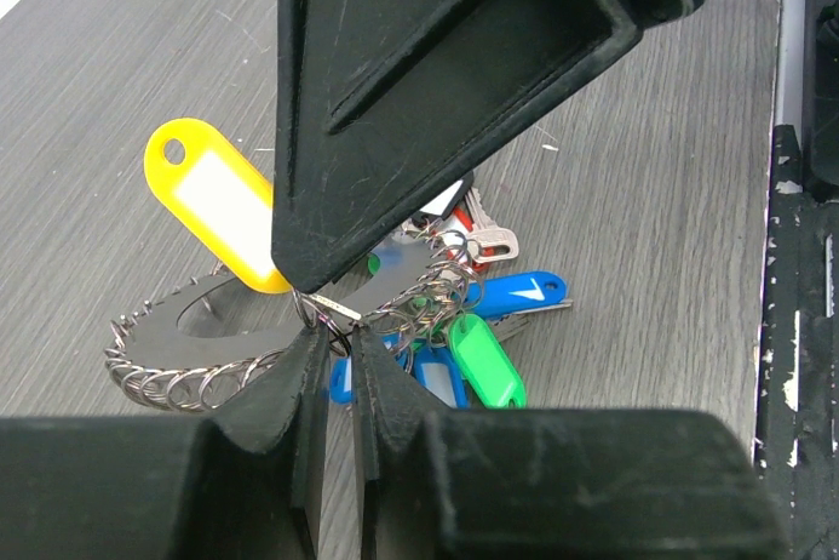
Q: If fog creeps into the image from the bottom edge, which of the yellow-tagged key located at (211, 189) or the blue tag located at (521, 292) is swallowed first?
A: the blue tag
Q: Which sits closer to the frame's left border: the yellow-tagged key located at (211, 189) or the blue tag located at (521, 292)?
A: the yellow-tagged key
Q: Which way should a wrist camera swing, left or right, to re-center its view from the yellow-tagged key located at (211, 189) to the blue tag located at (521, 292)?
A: right
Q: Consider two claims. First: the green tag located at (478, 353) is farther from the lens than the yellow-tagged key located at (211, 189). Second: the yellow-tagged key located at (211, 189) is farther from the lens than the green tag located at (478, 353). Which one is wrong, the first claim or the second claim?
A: the second claim
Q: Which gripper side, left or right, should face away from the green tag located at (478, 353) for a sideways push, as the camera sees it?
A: left
